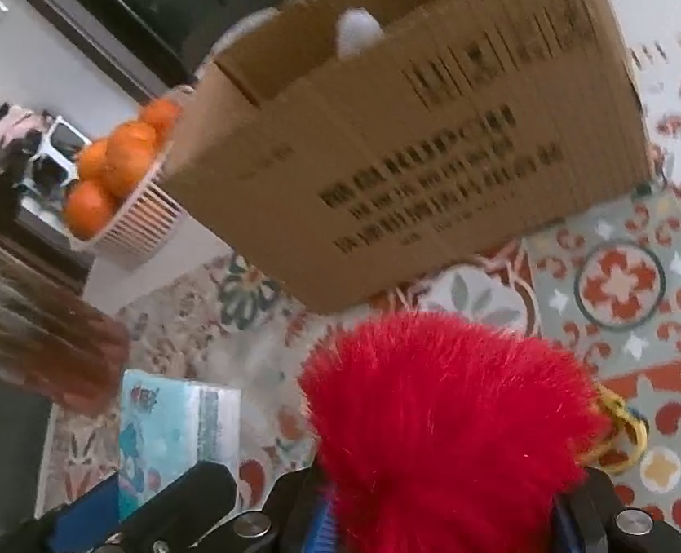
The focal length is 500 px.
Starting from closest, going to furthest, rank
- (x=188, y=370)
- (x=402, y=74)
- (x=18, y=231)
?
(x=402, y=74) < (x=188, y=370) < (x=18, y=231)

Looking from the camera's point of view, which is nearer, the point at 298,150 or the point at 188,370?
the point at 298,150

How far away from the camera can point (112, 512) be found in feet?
0.57

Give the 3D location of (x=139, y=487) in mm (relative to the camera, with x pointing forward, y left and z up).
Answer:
(161, 76, -74)

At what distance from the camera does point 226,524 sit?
0.08 metres

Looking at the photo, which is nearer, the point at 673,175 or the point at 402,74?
the point at 402,74

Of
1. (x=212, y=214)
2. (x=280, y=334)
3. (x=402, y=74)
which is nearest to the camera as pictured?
(x=402, y=74)

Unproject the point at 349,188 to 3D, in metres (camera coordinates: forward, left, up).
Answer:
(0.250, -0.004, 0.044)

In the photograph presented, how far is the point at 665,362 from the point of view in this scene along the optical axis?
199 mm

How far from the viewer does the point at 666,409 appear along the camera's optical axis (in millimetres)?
189

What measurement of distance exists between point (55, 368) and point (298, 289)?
0.32 metres

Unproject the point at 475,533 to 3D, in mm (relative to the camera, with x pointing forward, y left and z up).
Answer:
(83, -24, -48)

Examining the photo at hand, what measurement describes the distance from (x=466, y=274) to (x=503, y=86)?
5.05 inches

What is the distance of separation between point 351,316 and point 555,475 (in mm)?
256

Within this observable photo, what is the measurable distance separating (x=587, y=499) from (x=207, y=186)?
0.22 m

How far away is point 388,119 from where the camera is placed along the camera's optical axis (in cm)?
21.6

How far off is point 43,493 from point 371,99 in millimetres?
628

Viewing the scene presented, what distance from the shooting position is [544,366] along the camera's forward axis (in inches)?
3.90

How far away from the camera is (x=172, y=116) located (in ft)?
2.11

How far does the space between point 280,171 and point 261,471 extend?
0.20 m

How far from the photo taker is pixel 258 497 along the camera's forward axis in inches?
12.28

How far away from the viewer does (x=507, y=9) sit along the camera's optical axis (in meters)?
0.17

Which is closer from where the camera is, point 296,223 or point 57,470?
point 296,223
